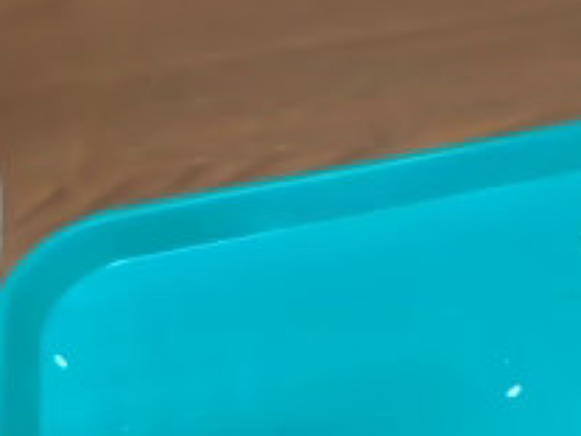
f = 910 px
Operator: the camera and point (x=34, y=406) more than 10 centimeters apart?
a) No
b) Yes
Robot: b) Yes
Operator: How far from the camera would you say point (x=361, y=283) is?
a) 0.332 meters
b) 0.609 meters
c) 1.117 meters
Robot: a) 0.332 meters
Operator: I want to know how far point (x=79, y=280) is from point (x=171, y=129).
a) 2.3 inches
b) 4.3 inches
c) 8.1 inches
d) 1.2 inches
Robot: b) 4.3 inches
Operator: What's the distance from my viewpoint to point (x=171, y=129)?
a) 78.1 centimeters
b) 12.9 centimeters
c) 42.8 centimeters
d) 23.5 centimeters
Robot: c) 42.8 centimeters
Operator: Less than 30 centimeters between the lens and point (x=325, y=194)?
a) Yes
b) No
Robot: b) No
